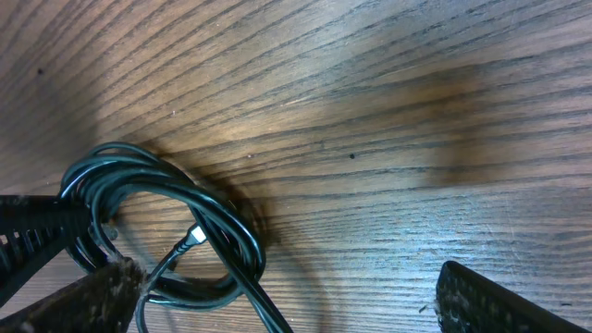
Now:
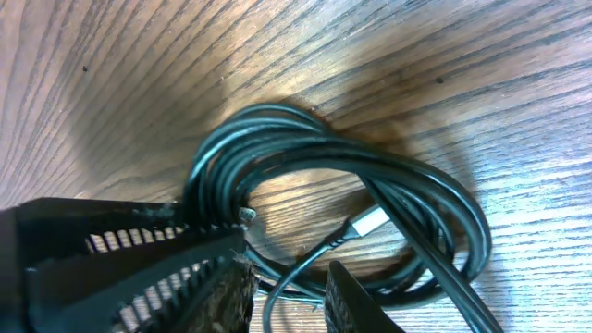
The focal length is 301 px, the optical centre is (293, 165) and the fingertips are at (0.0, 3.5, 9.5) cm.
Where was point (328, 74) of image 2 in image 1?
[265, 131]
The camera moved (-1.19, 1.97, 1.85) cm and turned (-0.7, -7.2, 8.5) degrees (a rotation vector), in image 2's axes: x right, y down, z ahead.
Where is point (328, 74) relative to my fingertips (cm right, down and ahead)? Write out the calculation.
In image 1: (265, 131)
Lens distortion: small
Corrected for the turn = (265, 131) rotated by (0.7, 7.2, -8.5) degrees = (298, 129)
Shift in y = 129 - 74 = 55 px
Pixels from centre = 129 - 165 = -36 px
Depth = (focal length * move down - pixels from centre * move ahead) / shift = (301 * 1.97 - (-36) * 1.85) / 55 = (592.97 - (-66.6)) / 55 = 659.57 / 55 = 12.0 cm
Right of the camera = (x - centre x) * depth / focal length = (328 - 293) * 12.0 / 301 = 1.4 cm
Down from the camera = (y - centre y) * depth / focal length = (74 - 165) * 12.0 / 301 = -3.6 cm
From the fingertips = (right, down, depth) - fingertips = (1.4, -3.6, 12.0) - (0.0, 3.5, 9.5) = (1.4, -7.1, 2.5) cm
Between the fingers? no
